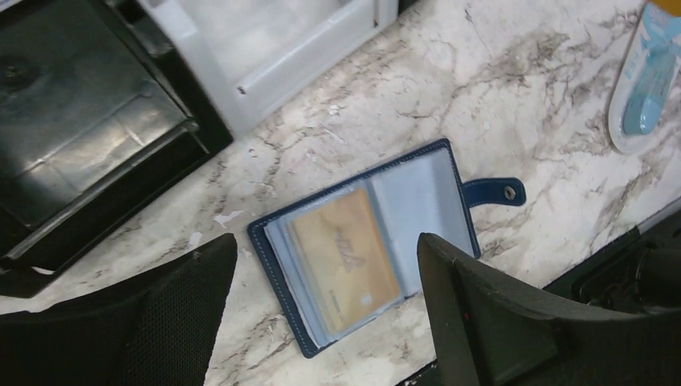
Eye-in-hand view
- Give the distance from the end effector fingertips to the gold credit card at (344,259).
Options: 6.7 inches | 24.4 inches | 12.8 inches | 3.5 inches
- 3.5 inches
